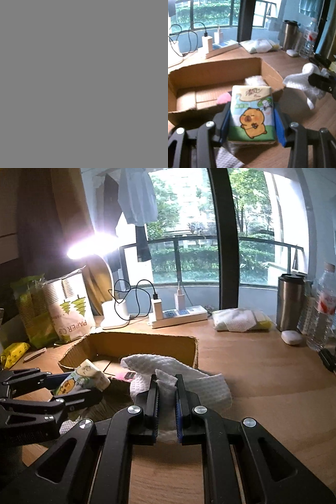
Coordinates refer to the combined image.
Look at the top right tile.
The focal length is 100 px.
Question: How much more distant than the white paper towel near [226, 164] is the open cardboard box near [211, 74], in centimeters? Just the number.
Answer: 13.4

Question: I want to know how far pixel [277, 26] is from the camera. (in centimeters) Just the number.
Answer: 201.3

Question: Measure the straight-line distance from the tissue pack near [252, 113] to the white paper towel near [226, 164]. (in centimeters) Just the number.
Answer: 11.0

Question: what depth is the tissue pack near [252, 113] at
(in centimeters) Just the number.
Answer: 10.0

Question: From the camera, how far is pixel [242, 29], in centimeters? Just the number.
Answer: 53.9

